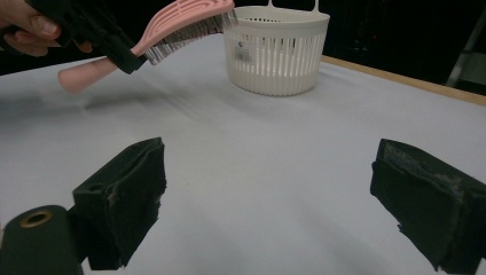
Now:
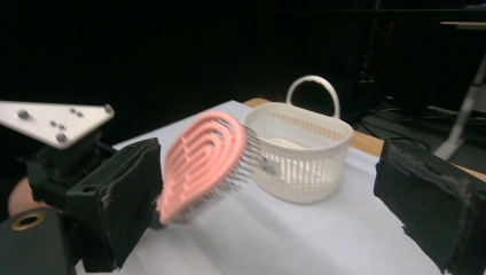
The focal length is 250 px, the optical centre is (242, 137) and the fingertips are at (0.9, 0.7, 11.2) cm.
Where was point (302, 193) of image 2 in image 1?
[275, 83]
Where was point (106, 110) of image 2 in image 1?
out of view
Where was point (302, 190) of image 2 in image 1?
[276, 80]
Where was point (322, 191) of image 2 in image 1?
[297, 84]
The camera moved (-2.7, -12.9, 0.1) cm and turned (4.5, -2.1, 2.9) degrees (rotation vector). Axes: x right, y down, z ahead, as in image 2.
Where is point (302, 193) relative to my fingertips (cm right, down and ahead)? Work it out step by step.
Same point in image 1: (275, 83)
Lens distortion: small
Without the rotation = (275, 83) rotated by (-4.5, 2.1, -2.9) degrees = (282, 101)
Parallax in y = 101 - 193 = -92 px
Pixels from centre = 101 - 137 = -36 px
Depth = (focal length · move down - pixels from centre · move ahead) / parallax = (250 · (-12.9) - (-36) · 0.1) / (-92) = (-3225 - (-3.6)) / (-92) = -3221.4 / (-92) = 35.0 cm
Right of the camera = (x - centre x) · depth / focal length = (302 - 242) · 35.0 / 250 = 8.4 cm
Down from the camera = (y - centre y) · depth / focal length = (193 - 137) · 35.0 / 250 = 7.8 cm
Offset = (right, down, depth) - fingertips = (8.4, 7.8, 35.0) - (0.9, 0.7, 11.2) = (7.5, 7.1, 23.8) cm
Between the fingers? no
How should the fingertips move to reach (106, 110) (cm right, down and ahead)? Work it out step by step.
Same point in image 1: out of view, so can't triangulate
Depth by eye ≈ 23.4 cm
Right of the camera ≈ -12.9 cm
Down from the camera ≈ -2.5 cm
Offset = (right, down, depth) - fingertips = (-12.9, -2.5, 23.4) - (0.9, 0.7, 11.2) = (-13.8, -3.2, 12.2) cm
Between the fingers? no
